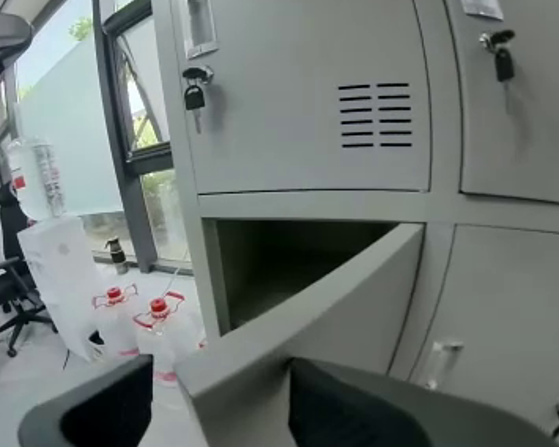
> If I'm looking through this camera, how far away is the spot at pixel (40, 134)? Reply in plain English.
It's roughly 1.37 meters from the lens.
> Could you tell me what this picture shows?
It shows a bank of grey lockers in a bright room with big windows, with clear plastic jugs with red caps on the floor to the left.
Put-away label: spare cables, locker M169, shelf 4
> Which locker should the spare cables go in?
Locker M169.
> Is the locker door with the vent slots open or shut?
Shut.
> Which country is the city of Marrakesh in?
Marrakesh is in Morocco.
> dist the spot at pixel (107, 225) to the open door near (340, 298)? Reply in plain English.
Roughly 1.84 meters in a straight line.
> Depth of the open door near (340, 298) from the viewer? Reply in plain English.
Close to 0.11 meters.
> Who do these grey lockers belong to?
I can't tell from the photo.
